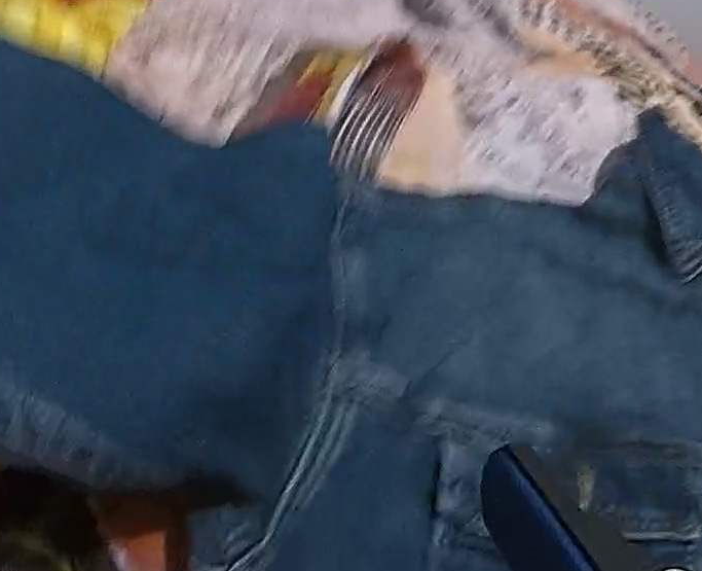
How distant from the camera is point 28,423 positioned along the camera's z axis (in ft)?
0.461

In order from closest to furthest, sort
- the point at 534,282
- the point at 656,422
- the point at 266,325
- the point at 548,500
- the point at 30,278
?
the point at 548,500 < the point at 30,278 < the point at 266,325 < the point at 656,422 < the point at 534,282

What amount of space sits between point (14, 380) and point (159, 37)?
240mm

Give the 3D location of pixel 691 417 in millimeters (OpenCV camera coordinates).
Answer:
(171, 64, 276)

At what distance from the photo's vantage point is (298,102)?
12.72 inches

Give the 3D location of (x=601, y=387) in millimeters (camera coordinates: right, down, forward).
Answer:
(121, 47, 282)

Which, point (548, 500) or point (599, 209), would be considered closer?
point (548, 500)

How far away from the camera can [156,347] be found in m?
0.179

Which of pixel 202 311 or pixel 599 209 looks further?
pixel 599 209

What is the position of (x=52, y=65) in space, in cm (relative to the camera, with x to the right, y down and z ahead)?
(-11.5, -8.8, 22.0)

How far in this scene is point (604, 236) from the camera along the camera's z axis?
342mm

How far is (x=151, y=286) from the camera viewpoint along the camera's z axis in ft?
0.627

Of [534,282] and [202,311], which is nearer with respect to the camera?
[202,311]

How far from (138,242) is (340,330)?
0.306 ft

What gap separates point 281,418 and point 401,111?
23.0 centimetres

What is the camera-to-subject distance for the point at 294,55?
0.340 metres

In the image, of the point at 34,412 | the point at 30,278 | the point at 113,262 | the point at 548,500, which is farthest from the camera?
the point at 113,262

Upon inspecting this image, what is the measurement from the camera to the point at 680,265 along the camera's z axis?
0.329m

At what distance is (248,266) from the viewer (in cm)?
22.0

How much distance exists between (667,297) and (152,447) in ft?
0.946

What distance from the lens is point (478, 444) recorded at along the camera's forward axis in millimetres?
254

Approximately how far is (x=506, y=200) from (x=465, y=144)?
0.047m

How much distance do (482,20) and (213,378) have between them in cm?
49.5
